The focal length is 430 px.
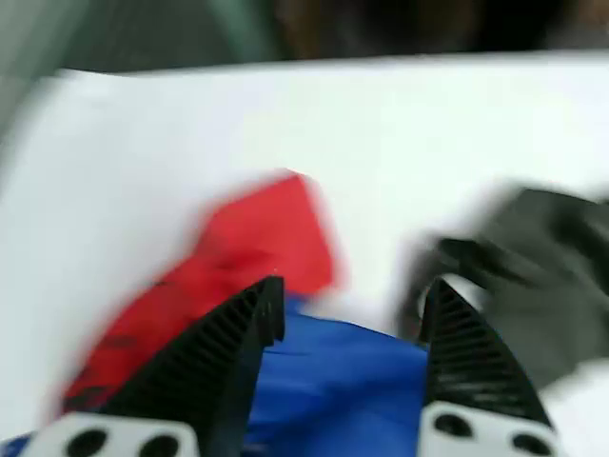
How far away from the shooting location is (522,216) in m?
0.306

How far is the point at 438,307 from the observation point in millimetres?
115

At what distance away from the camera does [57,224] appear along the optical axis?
406 millimetres

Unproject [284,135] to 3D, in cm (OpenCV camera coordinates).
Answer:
(-1.7, -8.3, 38.7)

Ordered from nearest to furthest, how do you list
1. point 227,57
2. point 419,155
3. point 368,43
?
point 419,155 < point 227,57 < point 368,43

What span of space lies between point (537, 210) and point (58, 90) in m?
0.495

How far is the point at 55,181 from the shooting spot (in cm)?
42.9

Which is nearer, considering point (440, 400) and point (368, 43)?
point (440, 400)

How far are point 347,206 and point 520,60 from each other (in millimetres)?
192

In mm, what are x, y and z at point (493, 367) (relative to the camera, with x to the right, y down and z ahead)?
(40, 29, 90)

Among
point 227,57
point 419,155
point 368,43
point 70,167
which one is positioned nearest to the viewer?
point 419,155

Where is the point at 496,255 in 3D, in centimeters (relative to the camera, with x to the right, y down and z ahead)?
(13.4, 1.9, 30.0)

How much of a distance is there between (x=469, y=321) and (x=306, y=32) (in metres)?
1.365

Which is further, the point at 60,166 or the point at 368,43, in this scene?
the point at 368,43

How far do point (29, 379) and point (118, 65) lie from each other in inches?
21.27

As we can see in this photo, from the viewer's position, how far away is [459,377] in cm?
8.8

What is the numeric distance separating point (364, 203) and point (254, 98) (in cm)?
15.9

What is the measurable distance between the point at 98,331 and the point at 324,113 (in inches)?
10.46

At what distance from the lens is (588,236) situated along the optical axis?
0.938 ft

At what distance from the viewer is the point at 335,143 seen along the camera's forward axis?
0.371 metres

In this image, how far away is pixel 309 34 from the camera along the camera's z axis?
4.394 feet

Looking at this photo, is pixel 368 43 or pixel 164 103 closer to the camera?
pixel 164 103

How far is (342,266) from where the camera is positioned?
1.066 ft
